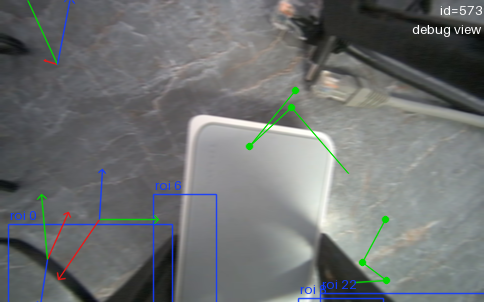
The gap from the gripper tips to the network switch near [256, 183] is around 0.040 m.
